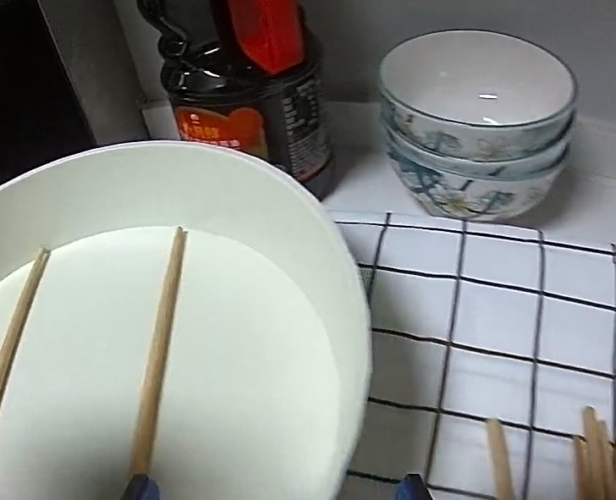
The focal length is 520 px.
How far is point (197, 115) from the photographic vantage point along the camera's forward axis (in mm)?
297

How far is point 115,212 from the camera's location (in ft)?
1.008

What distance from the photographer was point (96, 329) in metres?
0.261

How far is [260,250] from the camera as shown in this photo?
0.926 feet

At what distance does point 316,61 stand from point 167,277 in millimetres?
155

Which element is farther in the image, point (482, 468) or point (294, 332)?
point (294, 332)

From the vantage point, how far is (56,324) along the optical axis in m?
0.267

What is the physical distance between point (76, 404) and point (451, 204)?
22.9 cm

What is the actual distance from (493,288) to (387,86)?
0.407 feet

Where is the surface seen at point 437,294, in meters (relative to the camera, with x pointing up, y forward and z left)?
(-0.022, 0.274, -0.070)

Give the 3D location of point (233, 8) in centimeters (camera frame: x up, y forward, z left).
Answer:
(13.4, 26.2, 3.8)

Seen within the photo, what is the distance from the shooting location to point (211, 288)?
0.894ft

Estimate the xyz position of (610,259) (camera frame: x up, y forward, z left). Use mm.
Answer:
(3, 268, -175)

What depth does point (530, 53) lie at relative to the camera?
0.288 metres

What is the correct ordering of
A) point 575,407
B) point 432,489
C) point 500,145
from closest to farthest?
point 432,489 < point 575,407 < point 500,145

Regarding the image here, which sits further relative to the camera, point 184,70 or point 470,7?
point 470,7

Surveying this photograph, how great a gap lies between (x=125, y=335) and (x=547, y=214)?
0.278 m

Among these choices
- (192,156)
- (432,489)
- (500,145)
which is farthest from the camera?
(192,156)

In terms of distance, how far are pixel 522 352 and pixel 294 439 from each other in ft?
0.421

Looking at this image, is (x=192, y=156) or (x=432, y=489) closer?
(x=432, y=489)

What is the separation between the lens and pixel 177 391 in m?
0.228

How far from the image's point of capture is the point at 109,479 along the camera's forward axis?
19.7cm

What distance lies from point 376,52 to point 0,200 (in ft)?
0.890
